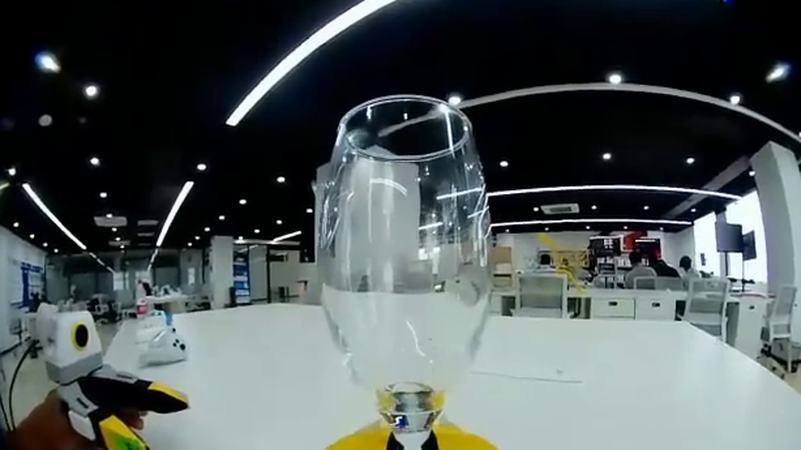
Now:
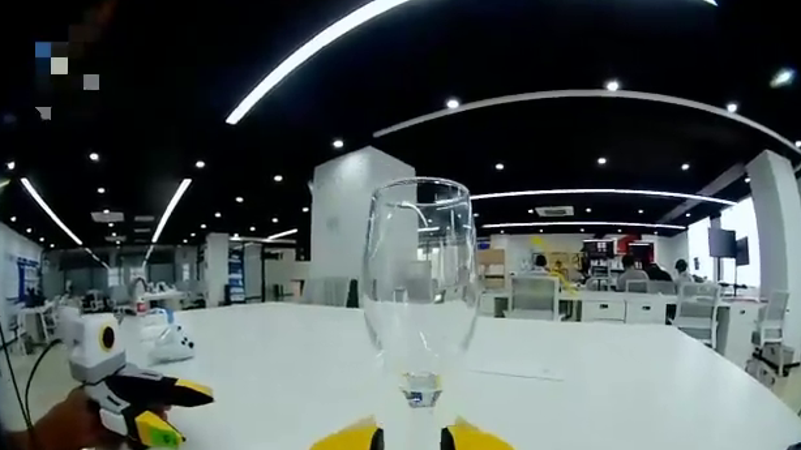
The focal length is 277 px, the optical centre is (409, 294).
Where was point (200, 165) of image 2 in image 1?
[201, 167]
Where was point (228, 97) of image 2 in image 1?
[228, 98]
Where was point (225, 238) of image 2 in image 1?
[229, 240]
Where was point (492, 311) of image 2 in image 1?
[499, 309]
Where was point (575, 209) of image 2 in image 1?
[581, 206]
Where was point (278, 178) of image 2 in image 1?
[281, 179]
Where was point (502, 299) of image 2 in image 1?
[510, 297]
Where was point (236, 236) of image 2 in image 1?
[241, 239]
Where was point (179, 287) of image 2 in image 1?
[184, 290]
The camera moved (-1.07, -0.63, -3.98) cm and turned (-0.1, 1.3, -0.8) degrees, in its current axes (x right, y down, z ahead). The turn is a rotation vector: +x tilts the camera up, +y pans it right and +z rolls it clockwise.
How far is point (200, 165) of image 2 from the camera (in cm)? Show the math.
Match in image 1: (201, 167)
Lens distortion: too large to triangulate
Depth ≈ 292.8 cm
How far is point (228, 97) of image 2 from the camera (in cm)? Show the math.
Match in image 1: (228, 98)
Lens distortion: too large to triangulate
Depth ≈ 178.3 cm
